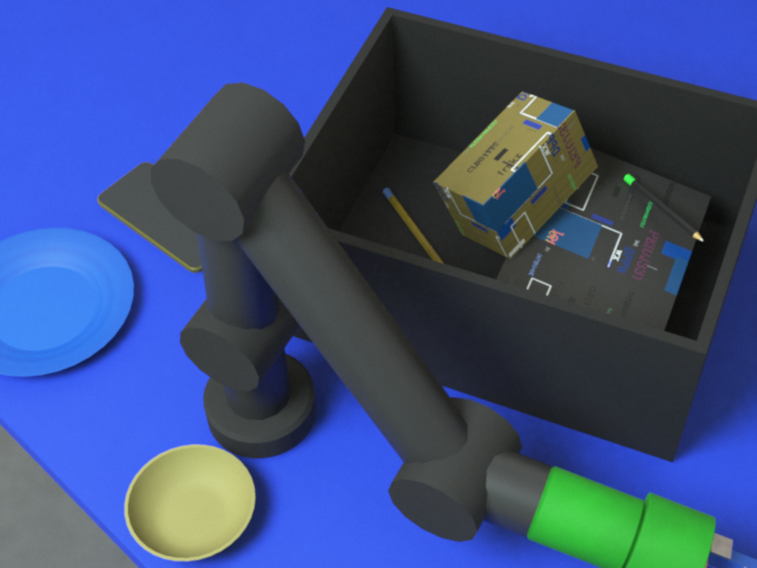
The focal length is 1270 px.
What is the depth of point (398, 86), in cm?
134.8
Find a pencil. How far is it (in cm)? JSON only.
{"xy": [662, 207], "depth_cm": 121.1}
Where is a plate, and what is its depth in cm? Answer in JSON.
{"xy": [59, 299], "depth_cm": 127.5}
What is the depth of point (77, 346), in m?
1.229
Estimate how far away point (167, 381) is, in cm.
121.4
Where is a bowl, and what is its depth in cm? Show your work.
Position in the image: (189, 502)
Edge pixels: (125, 502), (253, 502)
Apparent span = 253 − 125 = 128 px
Physical span ≈ 11.2 cm
Depth = focal length × physical span ÷ apparent span = 1270 × 11.2 ÷ 128 = 111.1 cm
